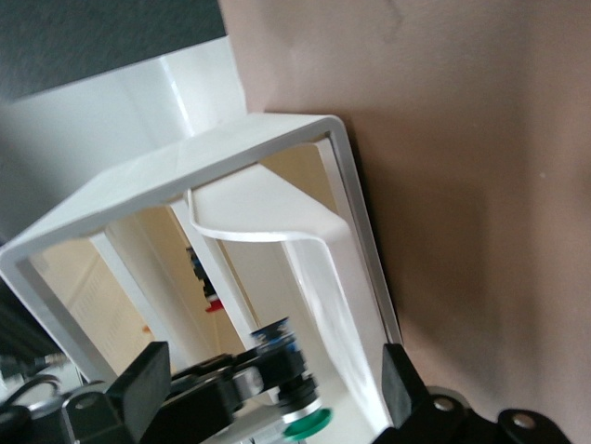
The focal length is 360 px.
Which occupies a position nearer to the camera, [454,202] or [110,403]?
[110,403]

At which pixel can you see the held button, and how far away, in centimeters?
(305, 423), 24.9 centimeters

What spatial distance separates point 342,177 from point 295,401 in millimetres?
188

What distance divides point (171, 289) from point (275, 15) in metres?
0.323

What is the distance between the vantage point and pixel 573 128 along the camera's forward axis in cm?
13.2

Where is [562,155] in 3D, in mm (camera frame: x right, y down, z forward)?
(106, -26, 141)

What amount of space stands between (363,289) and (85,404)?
135mm

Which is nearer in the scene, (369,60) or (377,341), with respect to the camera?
(377,341)

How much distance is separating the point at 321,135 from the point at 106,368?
28.8 cm

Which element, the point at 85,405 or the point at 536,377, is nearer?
the point at 85,405

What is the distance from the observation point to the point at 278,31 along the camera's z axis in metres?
0.394

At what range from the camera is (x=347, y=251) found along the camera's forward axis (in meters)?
0.182

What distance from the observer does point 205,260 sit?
12.39 inches

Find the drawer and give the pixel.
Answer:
(319, 288)

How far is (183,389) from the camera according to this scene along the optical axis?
20.9 cm

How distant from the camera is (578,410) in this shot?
0.185m

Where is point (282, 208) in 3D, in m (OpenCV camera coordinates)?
(-0.007, -0.008, 0.202)

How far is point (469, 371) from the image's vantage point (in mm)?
283

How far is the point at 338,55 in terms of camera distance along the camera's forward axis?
0.939ft
